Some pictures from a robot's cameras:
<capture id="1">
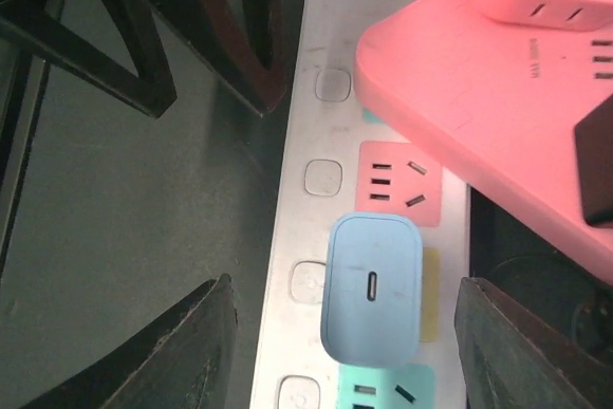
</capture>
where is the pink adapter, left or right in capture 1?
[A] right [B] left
[A] right

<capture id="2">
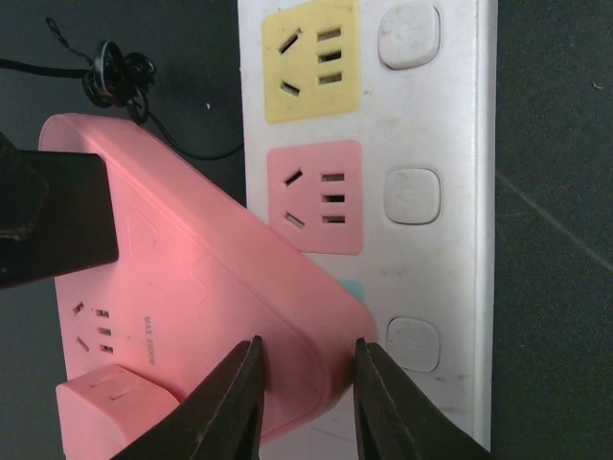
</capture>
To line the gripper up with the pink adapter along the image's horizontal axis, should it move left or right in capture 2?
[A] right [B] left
[B] left

